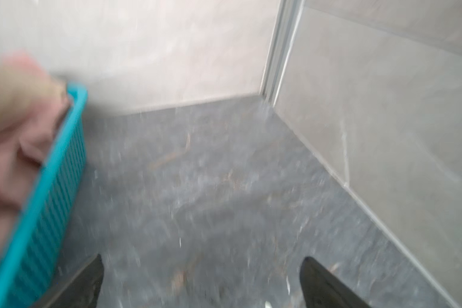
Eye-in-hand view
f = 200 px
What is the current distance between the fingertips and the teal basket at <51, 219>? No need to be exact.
About 20 cm from the teal basket at <51, 219>.
